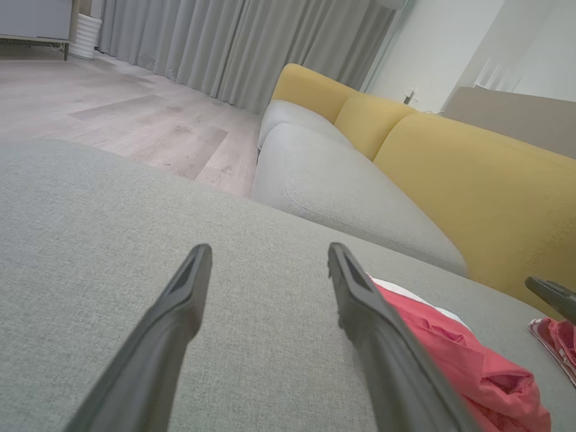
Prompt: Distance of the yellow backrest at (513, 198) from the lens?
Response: 799mm.

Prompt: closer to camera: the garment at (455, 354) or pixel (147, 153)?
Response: The garment at (455, 354).

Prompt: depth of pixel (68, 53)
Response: 2567mm.

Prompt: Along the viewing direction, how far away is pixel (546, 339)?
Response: 440mm.

